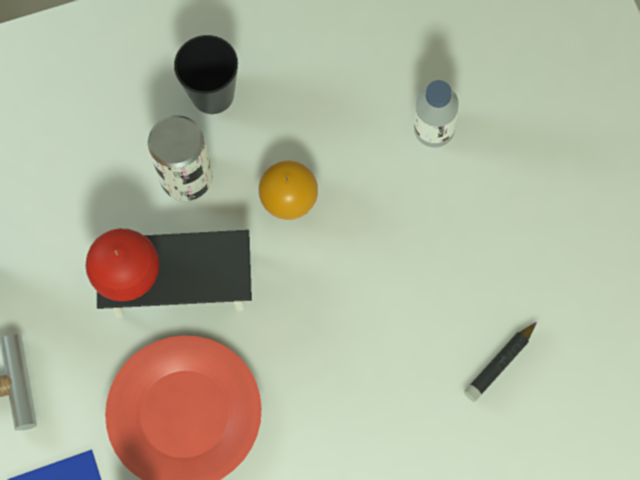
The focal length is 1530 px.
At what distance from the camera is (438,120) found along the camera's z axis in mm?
1814

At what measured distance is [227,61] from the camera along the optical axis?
1878 mm

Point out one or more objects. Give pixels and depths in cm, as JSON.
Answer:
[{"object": "plate", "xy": [183, 410], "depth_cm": 179.2}, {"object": "cup", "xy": [207, 72], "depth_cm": 191.7}]

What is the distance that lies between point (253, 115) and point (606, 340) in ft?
1.689

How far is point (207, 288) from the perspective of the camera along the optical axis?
177.7 centimetres

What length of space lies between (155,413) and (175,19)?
0.513 meters

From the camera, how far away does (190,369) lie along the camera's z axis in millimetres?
1806

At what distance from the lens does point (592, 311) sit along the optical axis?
5.975 ft

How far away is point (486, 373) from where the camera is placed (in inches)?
70.17

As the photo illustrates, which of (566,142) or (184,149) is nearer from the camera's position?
(184,149)

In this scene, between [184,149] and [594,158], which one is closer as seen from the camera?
[184,149]

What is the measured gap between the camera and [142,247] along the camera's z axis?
5.655ft

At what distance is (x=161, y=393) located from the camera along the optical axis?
1799 mm

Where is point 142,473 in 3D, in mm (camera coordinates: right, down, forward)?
(-205, 269, 1759)

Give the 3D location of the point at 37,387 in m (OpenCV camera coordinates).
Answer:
(-0.335, 0.175, 1.809)

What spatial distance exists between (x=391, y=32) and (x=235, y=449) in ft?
1.865

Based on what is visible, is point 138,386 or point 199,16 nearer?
point 138,386

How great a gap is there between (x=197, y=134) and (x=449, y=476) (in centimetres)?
49.2
